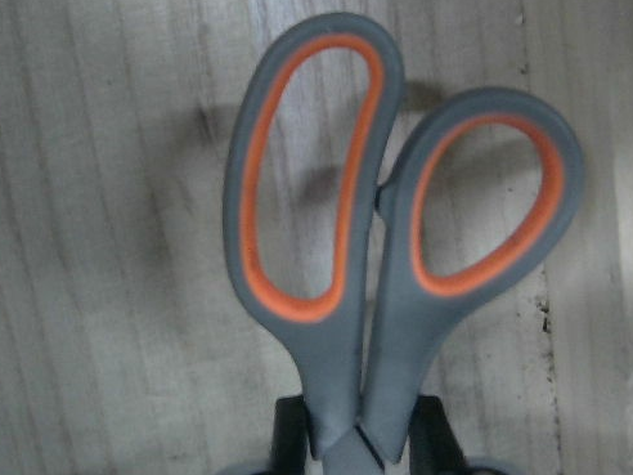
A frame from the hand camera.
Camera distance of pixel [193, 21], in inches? Approx. 6.3in.
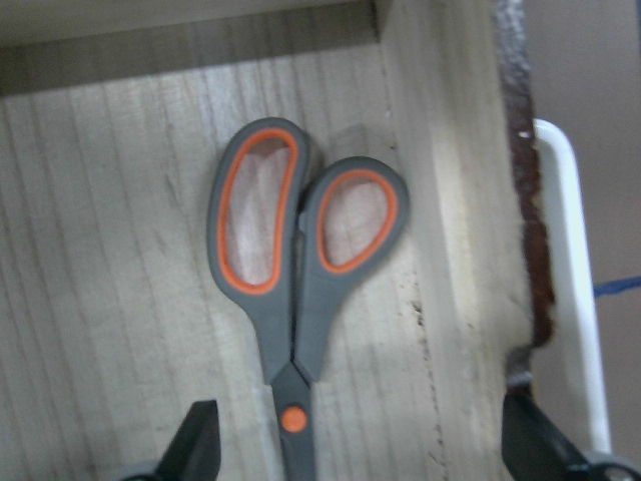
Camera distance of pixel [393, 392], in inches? Approx. 7.9in.
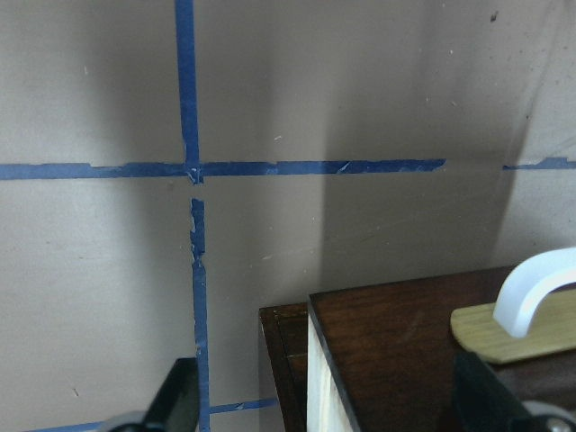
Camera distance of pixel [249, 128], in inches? Approx. 10.7in.
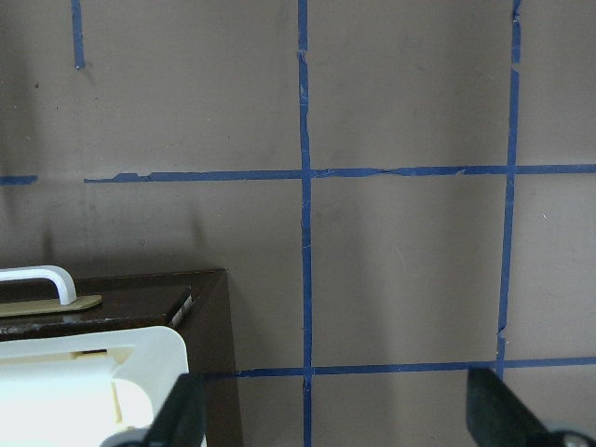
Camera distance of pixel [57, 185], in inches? Approx. 19.2in.
